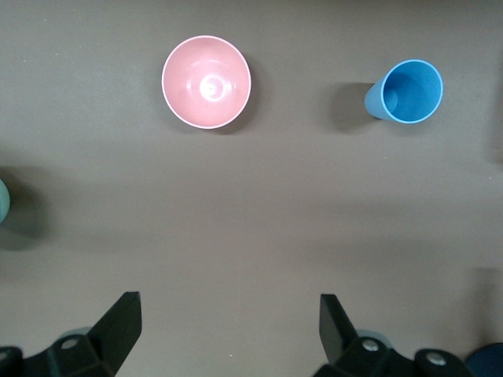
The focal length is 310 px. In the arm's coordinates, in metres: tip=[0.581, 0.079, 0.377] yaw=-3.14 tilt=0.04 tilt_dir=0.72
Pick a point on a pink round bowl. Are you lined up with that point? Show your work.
Pink round bowl: at (206, 79)
Spot straight below the gripper: (251, 192)
Gap right in the picture ≈ -0.072 m
Gap up in the picture ≈ 0.190 m
Picture right, in the arm's axes = (cos(yaw), sin(yaw)) = (cos(-3.14), sin(-3.14)) = (-1.000, -0.002)
Picture up, in the arm's axes = (-sin(yaw), cos(yaw)) = (0.002, -1.000)
Move = gap right × picture right + gap up × picture up = -0.072 × (-1.000, -0.002) + 0.190 × (0.002, -1.000) = (0.072, -0.190) m
Goal = tip + move = (0.581, 0.079) + (0.072, -0.190) = (0.653, -0.111) m
Length of the move = √(0.072² + (-0.190)²) = 0.203 m
Lined up (within 0.02 m)? 0.203 ≥ 0.02, so no
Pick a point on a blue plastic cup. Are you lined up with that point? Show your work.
Blue plastic cup: at (409, 91)
Spot straight below the gripper: (251, 192)
Gap right in the picture ≈ 0.246 m
Gap up in the picture ≈ 0.165 m
Picture right, in the arm's axes = (cos(yaw), sin(yaw)) = (cos(-3.14), sin(-3.14)) = (-1.000, -0.002)
Picture up, in the arm's axes = (-sin(yaw), cos(yaw)) = (0.002, -1.000)
Move = gap right × picture right + gap up × picture up = 0.246 × (-1.000, -0.002) + 0.165 × (0.002, -1.000) = (-0.246, -0.165) m
Goal = tip + move = (0.581, 0.079) + (-0.246, -0.165) = (0.335, -0.086) m
Length of the move = √((-0.246)² + (-0.165)²) = 0.296 m
Lined up (within 0.02 m)? 0.296 ≥ 0.02, so no
